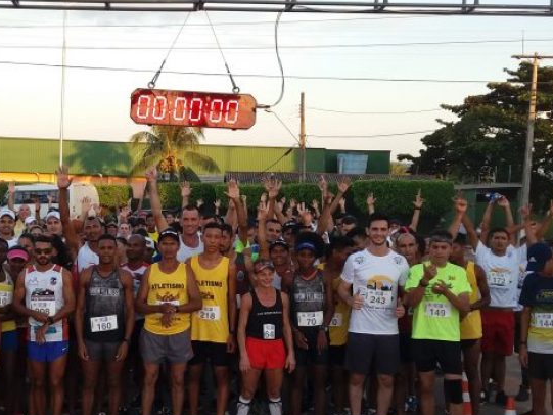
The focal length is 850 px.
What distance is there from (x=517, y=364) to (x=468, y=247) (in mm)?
3968

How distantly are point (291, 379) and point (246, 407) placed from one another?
0.76 m

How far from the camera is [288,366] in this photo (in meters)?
7.73

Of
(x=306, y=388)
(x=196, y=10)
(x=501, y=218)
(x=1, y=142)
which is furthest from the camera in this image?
(x=1, y=142)

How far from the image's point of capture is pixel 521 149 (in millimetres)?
48838

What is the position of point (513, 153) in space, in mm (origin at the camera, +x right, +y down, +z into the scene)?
(13013, -2911, 49135)

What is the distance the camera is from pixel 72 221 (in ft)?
30.1

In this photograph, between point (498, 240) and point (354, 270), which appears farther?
point (498, 240)

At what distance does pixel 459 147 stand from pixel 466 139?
0.69 m

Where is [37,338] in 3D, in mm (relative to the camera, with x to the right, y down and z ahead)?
(-2103, 1153, 7303)

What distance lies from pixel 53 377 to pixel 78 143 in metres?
56.5

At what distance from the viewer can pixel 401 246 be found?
8276 millimetres

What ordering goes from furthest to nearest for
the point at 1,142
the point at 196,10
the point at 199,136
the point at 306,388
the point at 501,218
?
the point at 1,142, the point at 199,136, the point at 501,218, the point at 306,388, the point at 196,10

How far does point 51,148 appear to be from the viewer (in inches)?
2567

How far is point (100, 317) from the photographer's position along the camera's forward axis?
7.47 metres

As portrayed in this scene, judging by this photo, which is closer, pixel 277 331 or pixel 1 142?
pixel 277 331

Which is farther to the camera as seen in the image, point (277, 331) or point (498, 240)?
point (498, 240)

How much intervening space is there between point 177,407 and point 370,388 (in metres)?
2.08

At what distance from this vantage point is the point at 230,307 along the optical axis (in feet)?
25.6

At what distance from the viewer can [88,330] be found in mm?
7480

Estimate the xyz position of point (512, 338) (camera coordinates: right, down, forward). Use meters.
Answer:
(2.52, 1.42, 9.39)

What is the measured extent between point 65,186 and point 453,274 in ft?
11.9

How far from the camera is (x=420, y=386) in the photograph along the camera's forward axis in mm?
7604
